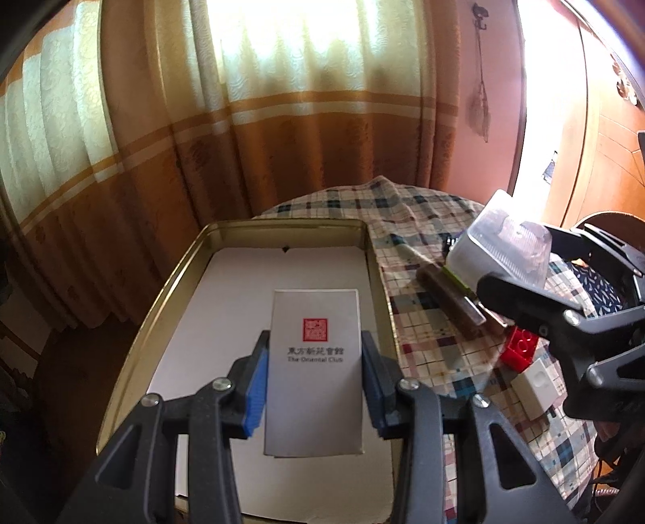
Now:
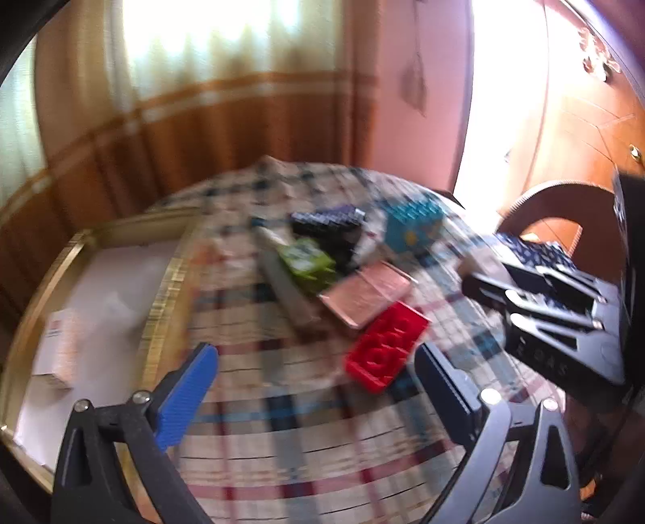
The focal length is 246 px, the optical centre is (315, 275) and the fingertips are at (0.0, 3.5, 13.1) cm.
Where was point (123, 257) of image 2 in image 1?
[259, 258]
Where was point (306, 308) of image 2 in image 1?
[477, 311]
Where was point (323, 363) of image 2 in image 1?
[485, 353]
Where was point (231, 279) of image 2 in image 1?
[396, 289]
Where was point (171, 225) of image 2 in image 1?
[327, 233]
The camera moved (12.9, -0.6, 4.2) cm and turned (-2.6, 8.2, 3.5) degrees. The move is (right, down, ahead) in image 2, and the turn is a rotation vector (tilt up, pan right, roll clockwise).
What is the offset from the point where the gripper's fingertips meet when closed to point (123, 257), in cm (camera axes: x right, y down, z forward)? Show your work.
In image 1: (259, 258)
Lens distortion: too large to triangulate
Depth by eye ≈ 23.4 cm
Right of the camera ≈ -23.5 cm
Down from the camera ≈ -2.2 cm
From the fingertips = (right, down, depth) - fingertips = (-23.5, -2.2, 23.4) - (0.0, 3.5, 13.1) = (-23.5, -5.7, 10.3) cm
Between the fingers? no
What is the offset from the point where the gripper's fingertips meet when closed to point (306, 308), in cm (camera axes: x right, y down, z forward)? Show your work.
In image 1: (477, 311)
Lens distortion: too large to triangulate
Depth by eye ≈ 16.9 cm
Right of the camera = (x - centre x) · depth / focal length = (306 - 315) · 16.9 / 246 = -0.6 cm
Down from the camera = (y - centre y) · depth / focal length = (308 - 275) · 16.9 / 246 = 2.3 cm
From the fingertips = (right, down, depth) - fingertips = (-0.6, 2.3, 16.9) - (0.0, 3.5, 13.1) = (-0.6, -1.2, 3.8) cm
Between the fingers? no
